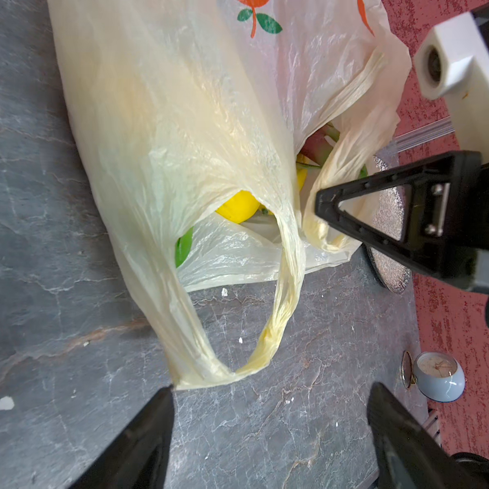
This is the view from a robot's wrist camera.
In the tool frame, the yellow fruit @ (243, 211) is offset from the fingertips by 0.9 in to the left, 0.4 in up and 5.6 in forward.
Relative to the gripper, the bag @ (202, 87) is on the left.
Projected onto the approach axis, the distance from the fingertips to the bag comes to 3.9 in.
